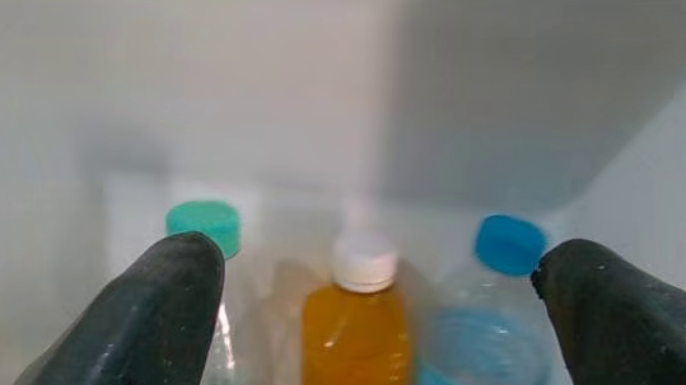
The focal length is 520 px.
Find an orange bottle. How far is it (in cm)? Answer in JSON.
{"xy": [354, 320], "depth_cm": 23.0}
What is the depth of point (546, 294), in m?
0.098
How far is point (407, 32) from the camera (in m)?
0.206
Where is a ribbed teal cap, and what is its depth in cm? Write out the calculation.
Location: (213, 219)
Endpoints: (173, 208), (239, 236)
Span in pixels = √((239 - 173)² + (236 - 208)²) = 72 px
True span ≈ 3.0 cm
Distance from the camera = focal length × true span / span in pixels = 520 × 3.0 / 72 = 21.7 cm
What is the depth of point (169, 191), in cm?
24.5
